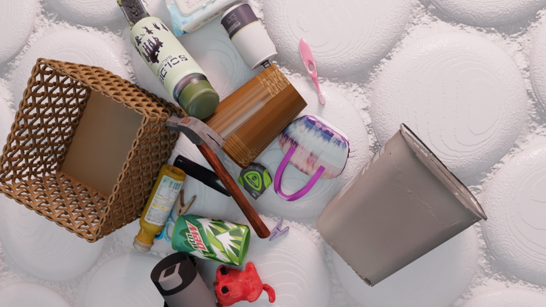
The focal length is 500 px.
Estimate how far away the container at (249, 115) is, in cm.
92.7
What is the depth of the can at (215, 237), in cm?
99.6
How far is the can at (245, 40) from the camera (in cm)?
93.6
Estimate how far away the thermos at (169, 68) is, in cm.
91.8
